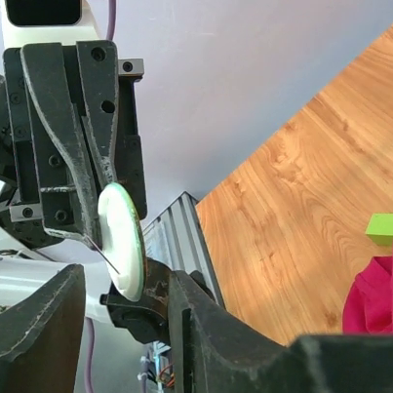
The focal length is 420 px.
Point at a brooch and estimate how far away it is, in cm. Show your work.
Location: (121, 235)
Opposite edges: (113, 182), (128, 299)
Size in pixels = √((128 − 113)² + (299 − 182)²) = 118 px
Real size ≈ 4.2 cm
Depth = focal length × real size / size in pixels = 420 × 4.2 / 118 = 14.9 cm
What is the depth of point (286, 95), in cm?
69.4
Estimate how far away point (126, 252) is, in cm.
14.4
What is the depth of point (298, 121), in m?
0.64
